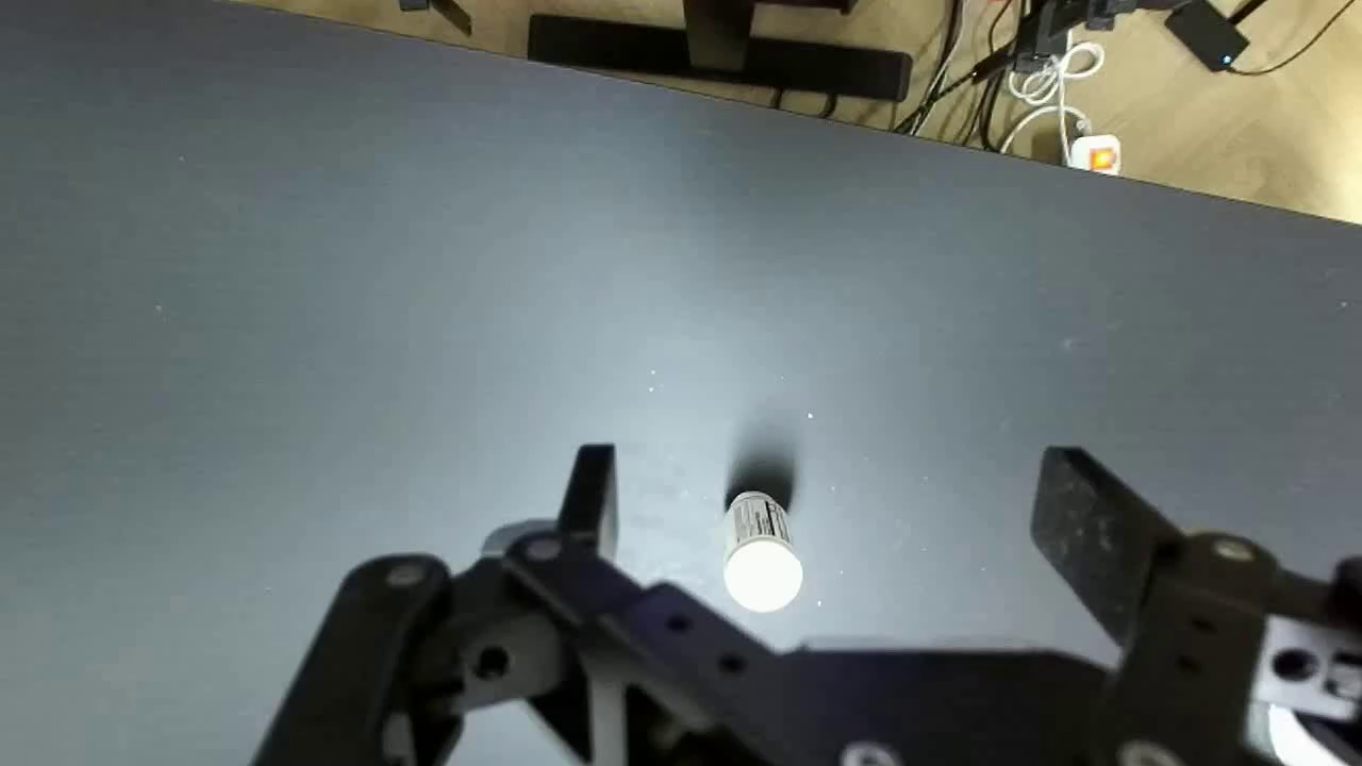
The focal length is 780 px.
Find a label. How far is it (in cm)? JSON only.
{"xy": [753, 519], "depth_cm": 52.7}
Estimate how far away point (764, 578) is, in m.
0.50
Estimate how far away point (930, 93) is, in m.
1.37
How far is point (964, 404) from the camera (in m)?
0.58
